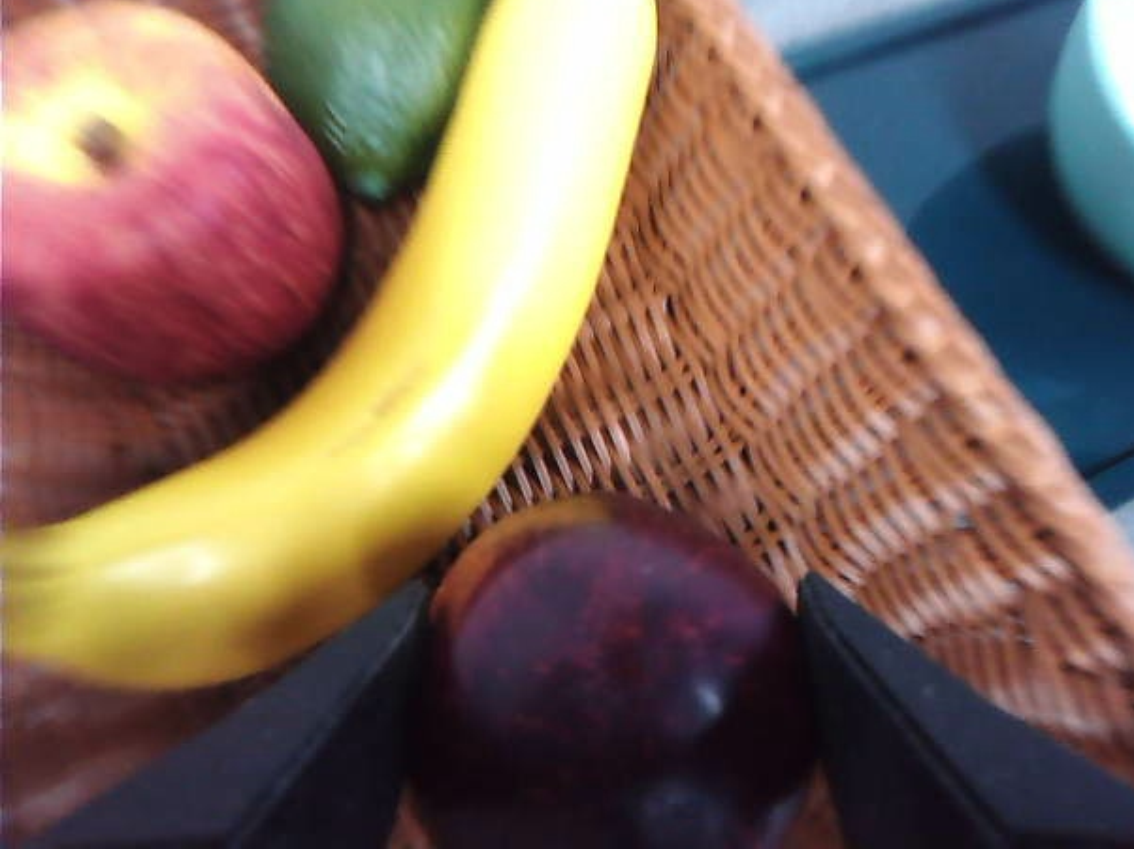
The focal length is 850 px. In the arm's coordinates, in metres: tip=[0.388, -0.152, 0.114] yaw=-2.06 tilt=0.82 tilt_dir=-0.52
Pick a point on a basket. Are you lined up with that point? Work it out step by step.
Basket: pixel (777, 377)
Where the gripper would land if it went straight down: (624, 603)
Error right in the image ≈ 0.037 m
Error up in the image ≈ 0.064 m
Image right, in the arm's axes = (cos(yaw), sin(yaw)) = (cos(-2.06), sin(-2.06)) = (-0.470, -0.883)
Image up, in the arm's axes = (-sin(yaw), cos(yaw)) = (0.883, -0.470)
Move = error right * image right + error up * image up = 0.037 * (-0.470, -0.883) + 0.064 * (0.883, -0.470) = (0.039, -0.063) m
Target = tip + move = (0.388, -0.152) + (0.039, -0.063) = (0.427, -0.215) m
Distance to move = sqrt(0.039^2 + (-0.063)^2) = 0.074 m
Lined up (within 0.02 m)? 0.074 >= 0.02, so no
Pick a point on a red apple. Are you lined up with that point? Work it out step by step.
Red apple: pixel (174, 219)
Where the gripper would land if it went straight down: (624, 603)
Error right in the image ≈ -0.081 m
Error up in the image ≈ 0.070 m
Image right, in the arm's axes = (cos(yaw), sin(yaw)) = (cos(-2.06), sin(-2.06)) = (-0.470, -0.883)
Image up, in the arm's axes = (-sin(yaw), cos(yaw)) = (0.883, -0.470)
Move = error right * image right + error up * image up = -0.081 * (-0.470, -0.883) + 0.070 * (0.883, -0.470) = (0.100, 0.039) m
Target = tip + move = (0.388, -0.152) + (0.100, 0.039) = (0.488, -0.113) m
Distance to move = sqrt(0.100^2 + 0.039^2) = 0.107 m
Lined up (within 0.02 m)? 0.107 >= 0.02, so no
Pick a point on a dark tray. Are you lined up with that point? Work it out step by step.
Dark tray: pixel (935, 95)
Where the gripper would land if it went straight down: (624, 603)
Error right in the image ≈ 0.100 m
Error up in the image ≈ 0.174 m
Image right, in the arm's axes = (cos(yaw), sin(yaw)) = (cos(-2.06), sin(-2.06)) = (-0.470, -0.883)
Image up, in the arm's axes = (-sin(yaw), cos(yaw)) = (0.883, -0.470)
Move = error right * image right + error up * image up = 0.100 * (-0.470, -0.883) + 0.174 * (0.883, -0.470) = (0.107, -0.170) m
Target = tip + move = (0.388, -0.152) + (0.107, -0.170) = (0.495, -0.322) m
Distance to move = sqrt(0.107^2 + (-0.170)^2) = 0.201 m
Lined up (within 0.02 m)? 0.201 >= 0.02, so no
